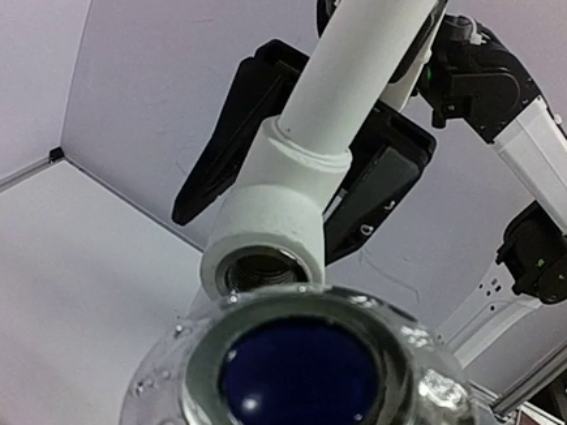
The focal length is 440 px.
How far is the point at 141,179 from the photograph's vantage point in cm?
82.8

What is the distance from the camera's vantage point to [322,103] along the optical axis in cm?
13.4

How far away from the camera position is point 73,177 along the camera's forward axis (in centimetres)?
81.3

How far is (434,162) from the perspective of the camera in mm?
620

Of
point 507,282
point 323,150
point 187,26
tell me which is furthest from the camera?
point 187,26

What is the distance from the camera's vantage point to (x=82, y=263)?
2.181ft

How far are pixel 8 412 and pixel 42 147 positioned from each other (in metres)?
0.560

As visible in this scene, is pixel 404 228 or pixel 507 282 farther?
pixel 404 228

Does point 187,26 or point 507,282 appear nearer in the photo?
point 507,282

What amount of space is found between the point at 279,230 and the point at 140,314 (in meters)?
0.570

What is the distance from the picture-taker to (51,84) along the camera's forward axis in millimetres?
747

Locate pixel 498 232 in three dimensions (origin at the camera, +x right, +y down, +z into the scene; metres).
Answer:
(0.329, 0.029, 0.625)

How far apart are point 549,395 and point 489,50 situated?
1043 mm

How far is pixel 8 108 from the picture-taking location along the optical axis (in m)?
0.671

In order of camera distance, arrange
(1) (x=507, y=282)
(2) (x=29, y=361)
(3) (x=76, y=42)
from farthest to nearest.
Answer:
(3) (x=76, y=42) > (2) (x=29, y=361) > (1) (x=507, y=282)

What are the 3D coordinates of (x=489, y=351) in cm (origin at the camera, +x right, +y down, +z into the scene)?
(37.1, 24.9, 71.5)

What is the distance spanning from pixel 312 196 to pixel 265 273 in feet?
0.096

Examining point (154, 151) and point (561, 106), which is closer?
point (561, 106)

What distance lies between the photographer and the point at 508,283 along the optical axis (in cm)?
42.3

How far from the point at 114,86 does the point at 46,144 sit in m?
0.205

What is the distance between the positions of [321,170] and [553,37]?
52.8 centimetres

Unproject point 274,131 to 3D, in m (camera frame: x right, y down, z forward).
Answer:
(-0.003, -0.027, 0.144)

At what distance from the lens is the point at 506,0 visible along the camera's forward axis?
1.588 feet
